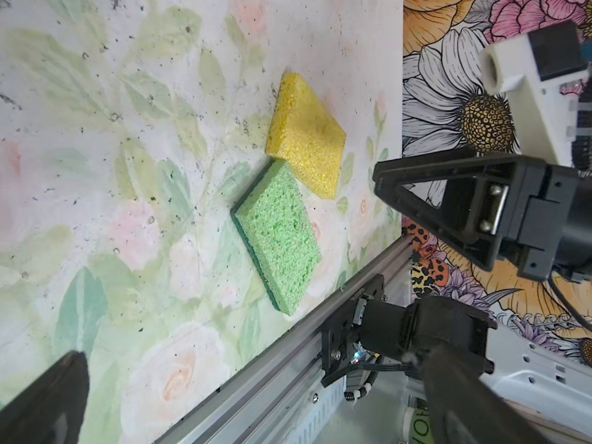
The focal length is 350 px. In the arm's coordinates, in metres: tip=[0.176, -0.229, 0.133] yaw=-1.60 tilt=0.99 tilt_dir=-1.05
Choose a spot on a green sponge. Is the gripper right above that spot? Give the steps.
Green sponge: at (276, 234)
Spot straight below the gripper: (54, 286)
Gap right in the picture: about 0.166 m
Gap up in the picture: about 0.004 m
Picture right, in the arm's axes = (cos(yaw), sin(yaw)) = (cos(-1.60), sin(-1.60)) = (-0.029, -1.000)
Picture up, in the arm's axes = (-sin(yaw), cos(yaw)) = (1.000, -0.029)
Move = gap right * picture right + gap up * picture up = 0.166 * (-0.029, -1.000) + 0.004 * (1.000, -0.029) = (-0.001, -0.166) m
New position = tip + move = (0.176, -0.229) + (-0.001, -0.166) = (0.175, -0.395) m
Distance to move = sqrt((-0.001)^2 + (-0.166)^2) = 0.166 m
Lined up (within 0.02 m)? 0.166 >= 0.02, so no
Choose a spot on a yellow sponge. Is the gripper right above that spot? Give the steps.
Yellow sponge: at (307, 140)
Spot straight below the gripper: (54, 286)
Gap right in the picture: about 0.220 m
Gap up in the picture: about 0.080 m
Picture right, in the arm's axes = (cos(yaw), sin(yaw)) = (cos(-1.60), sin(-1.60)) = (-0.029, -1.000)
Picture up, in the arm's axes = (-sin(yaw), cos(yaw)) = (1.000, -0.029)
Move = gap right * picture right + gap up * picture up = 0.220 * (-0.029, -1.000) + 0.080 * (1.000, -0.029) = (0.074, -0.222) m
New position = tip + move = (0.176, -0.229) + (0.074, -0.222) = (0.250, -0.451) m
Distance to move = sqrt(0.074^2 + (-0.222)^2) = 0.234 m
Lined up (within 0.02 m)? 0.234 >= 0.02, so no
